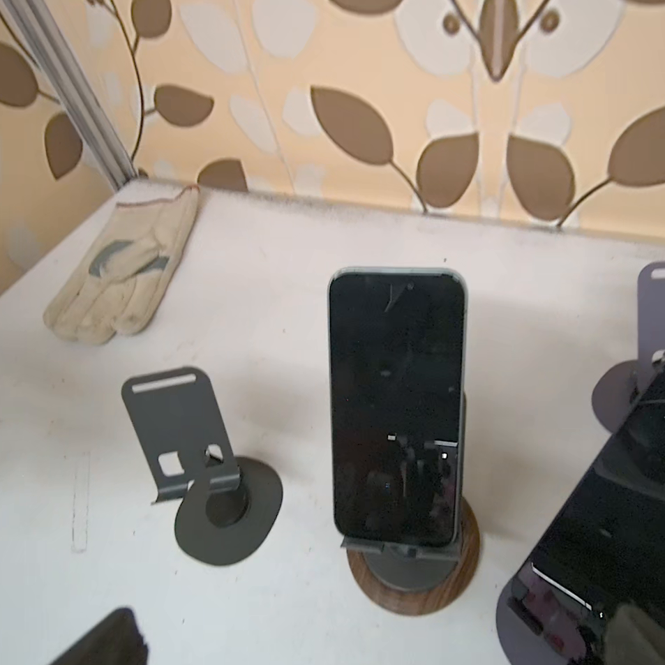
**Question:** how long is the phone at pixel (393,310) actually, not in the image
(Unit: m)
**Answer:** 0.143 m.

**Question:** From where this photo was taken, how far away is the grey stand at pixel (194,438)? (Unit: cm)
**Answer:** 31.7 cm.

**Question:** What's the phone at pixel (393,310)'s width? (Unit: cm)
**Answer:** 7.0 cm.

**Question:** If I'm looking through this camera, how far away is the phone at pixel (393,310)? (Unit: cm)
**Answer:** 23.4 cm.

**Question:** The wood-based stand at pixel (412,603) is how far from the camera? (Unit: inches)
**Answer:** 12.1 in.

